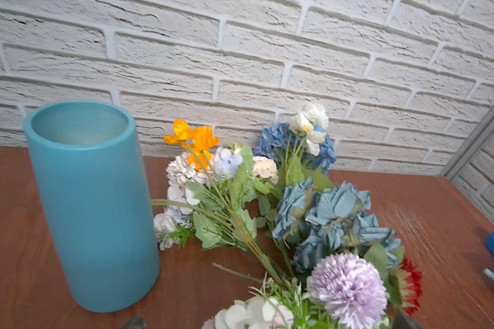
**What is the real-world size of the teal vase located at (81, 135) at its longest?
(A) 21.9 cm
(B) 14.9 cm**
A

